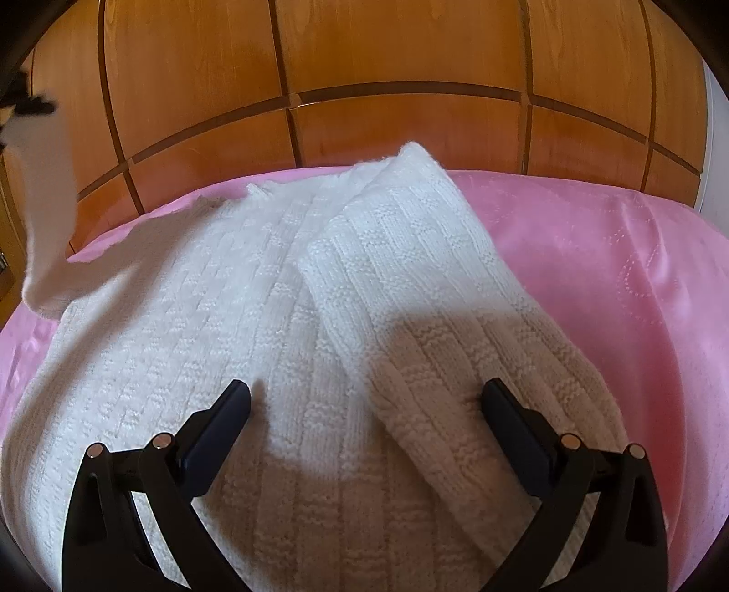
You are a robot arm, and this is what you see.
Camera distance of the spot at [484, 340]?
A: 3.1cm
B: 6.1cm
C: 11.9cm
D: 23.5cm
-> C
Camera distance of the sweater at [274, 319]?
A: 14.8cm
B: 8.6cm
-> A
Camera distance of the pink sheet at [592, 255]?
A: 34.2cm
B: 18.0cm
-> B
